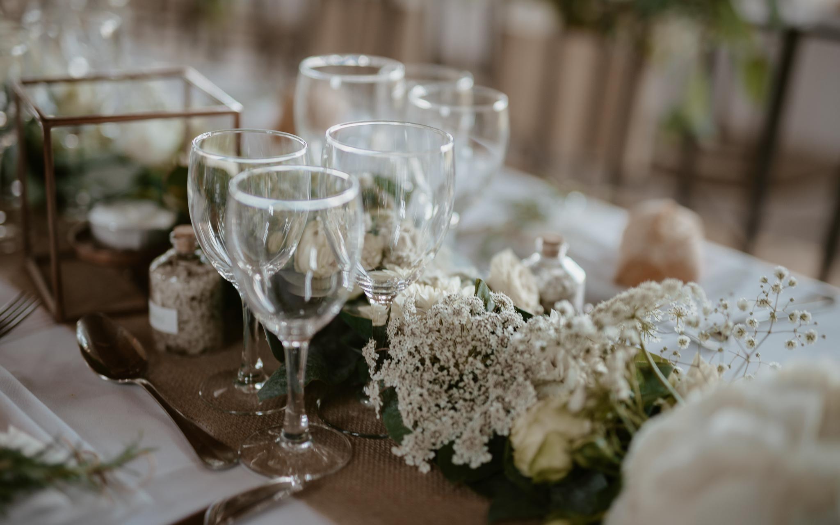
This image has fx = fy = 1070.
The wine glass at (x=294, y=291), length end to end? ~14.9 centimetres.
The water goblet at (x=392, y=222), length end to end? ~16.3 centimetres.
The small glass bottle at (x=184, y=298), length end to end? ~7.7 centimetres.
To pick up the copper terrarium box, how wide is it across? ~13.2 centimetres.
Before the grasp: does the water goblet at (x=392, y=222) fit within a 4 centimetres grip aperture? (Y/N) N.
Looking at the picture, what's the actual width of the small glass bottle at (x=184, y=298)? ~4.4 centimetres.
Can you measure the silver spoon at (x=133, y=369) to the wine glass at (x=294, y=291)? ~16.7 centimetres.
